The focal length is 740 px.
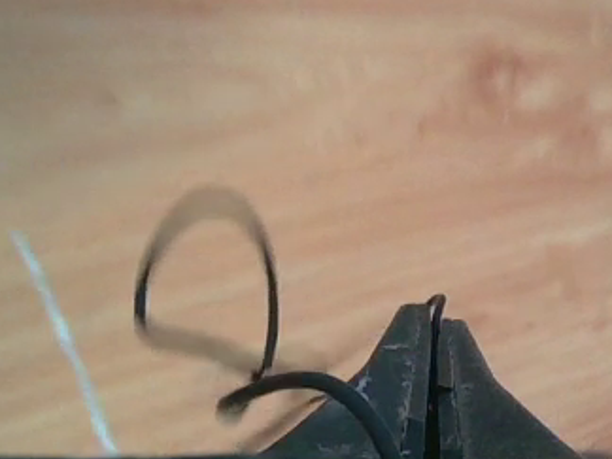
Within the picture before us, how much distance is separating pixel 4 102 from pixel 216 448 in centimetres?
11.9

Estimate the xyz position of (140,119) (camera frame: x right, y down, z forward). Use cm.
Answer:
(-5.0, -3.4, 24.3)

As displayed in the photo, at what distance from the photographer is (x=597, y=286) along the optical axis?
331mm

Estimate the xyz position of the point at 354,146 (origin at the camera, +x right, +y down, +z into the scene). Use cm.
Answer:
(1.9, -3.1, 27.9)

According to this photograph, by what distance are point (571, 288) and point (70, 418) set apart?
0.214 meters

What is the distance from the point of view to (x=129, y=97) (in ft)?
0.797

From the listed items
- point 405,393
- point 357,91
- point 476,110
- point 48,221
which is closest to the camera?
point 405,393

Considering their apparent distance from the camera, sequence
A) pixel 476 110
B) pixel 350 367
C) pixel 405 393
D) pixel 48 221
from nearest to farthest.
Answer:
pixel 405 393 < pixel 48 221 < pixel 350 367 < pixel 476 110

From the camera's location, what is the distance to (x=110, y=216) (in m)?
0.233

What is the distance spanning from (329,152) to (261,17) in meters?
0.053

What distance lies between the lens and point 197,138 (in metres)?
0.251

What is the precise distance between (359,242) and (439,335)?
0.482 feet

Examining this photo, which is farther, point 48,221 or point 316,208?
point 316,208

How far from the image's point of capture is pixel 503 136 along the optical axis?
317 millimetres

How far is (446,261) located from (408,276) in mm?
20

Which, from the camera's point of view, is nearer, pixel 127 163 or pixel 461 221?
pixel 127 163

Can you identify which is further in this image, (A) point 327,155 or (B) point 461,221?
(B) point 461,221

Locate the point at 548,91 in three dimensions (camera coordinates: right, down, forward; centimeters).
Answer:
(11.5, -6.6, 33.8)

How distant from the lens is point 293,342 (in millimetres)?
253

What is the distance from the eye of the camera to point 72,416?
0.219 metres

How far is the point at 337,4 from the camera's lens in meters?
0.287

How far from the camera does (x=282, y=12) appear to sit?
10.82 inches

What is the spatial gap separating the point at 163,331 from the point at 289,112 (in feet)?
0.292
